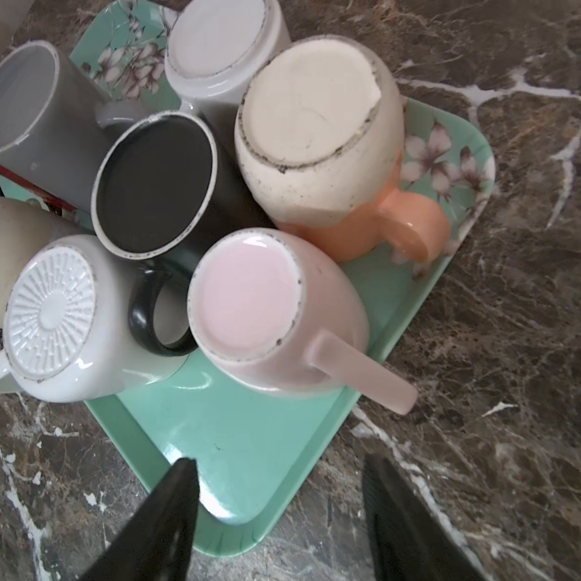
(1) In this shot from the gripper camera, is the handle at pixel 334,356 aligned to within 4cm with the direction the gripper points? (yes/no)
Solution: Yes.
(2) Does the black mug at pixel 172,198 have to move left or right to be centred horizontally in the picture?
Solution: Right.
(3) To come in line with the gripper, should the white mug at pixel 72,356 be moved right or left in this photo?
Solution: Right.
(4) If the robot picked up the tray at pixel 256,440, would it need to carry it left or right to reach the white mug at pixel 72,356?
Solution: Left.
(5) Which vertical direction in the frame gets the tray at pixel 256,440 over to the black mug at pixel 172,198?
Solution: Up.
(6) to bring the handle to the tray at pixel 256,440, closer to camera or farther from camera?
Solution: Farther.
